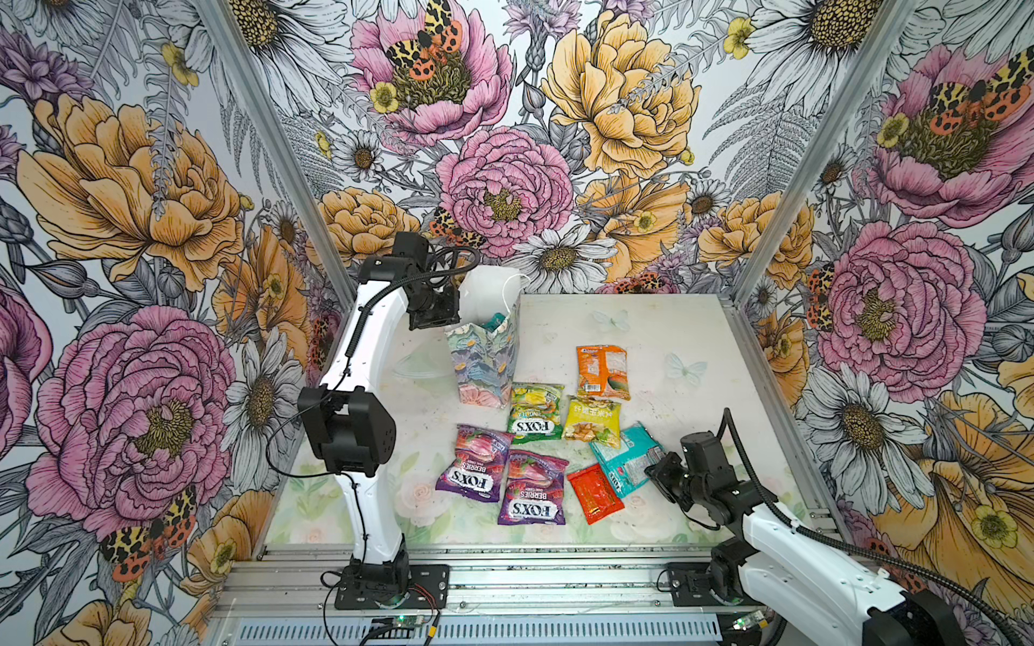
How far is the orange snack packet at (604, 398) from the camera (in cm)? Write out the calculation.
Physical size ≈ 12.2 cm
Edge pixels: (579, 397), (628, 400)
Apparent size = √((628 - 579)² + (400 - 397)²) = 49 px
Focal length ≈ 410 px
Depth = focal length × physical size / apparent size = 410 × 12.2 / 49 = 102.1 cm
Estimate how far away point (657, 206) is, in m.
1.05
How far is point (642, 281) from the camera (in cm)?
124.9
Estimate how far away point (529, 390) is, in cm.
99.0
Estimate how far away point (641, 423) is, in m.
0.96
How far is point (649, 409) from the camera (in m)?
1.00
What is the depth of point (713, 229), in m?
1.10
